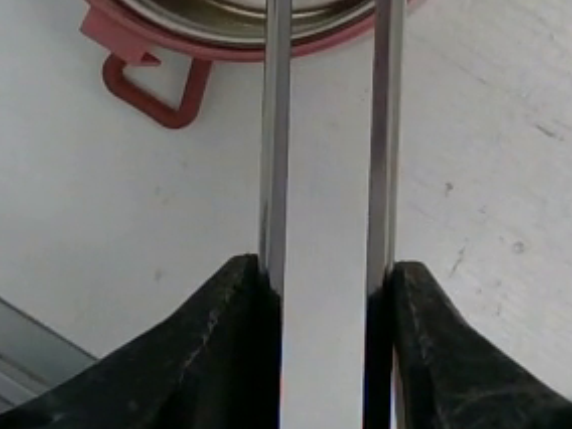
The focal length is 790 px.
- the spot at pixel 556,202 distance from viewpoint: 11 inches
- depth reading for the spot at pixel 218,188: 12 inches
- depth margin the spot at pixel 55,315 over the spot at pixel 202,23: 4 inches
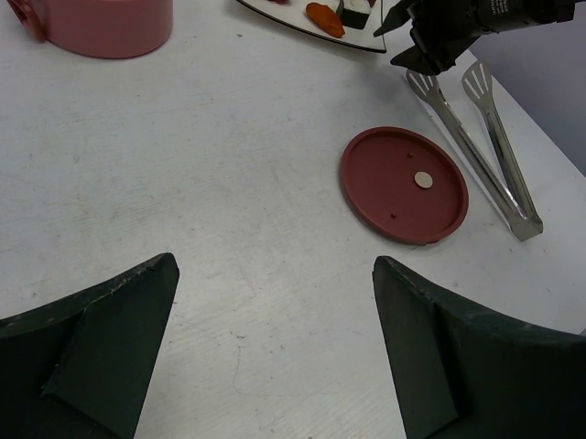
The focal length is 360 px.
- the spot at pixel 471,226 distance from viewpoint: 16 inches
- depth reading for the spot at pixel 101,351: 4 inches
- depth margin the spot at pixel 487,144 over the spot at pixel 343,415: 8 inches
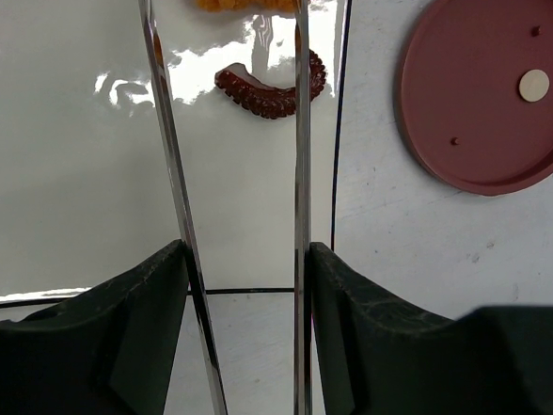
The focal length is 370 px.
- the spot at pixel 80,334 distance from viewpoint: 2 inches
- depth reading for the spot at pixel 157,209: 8 inches
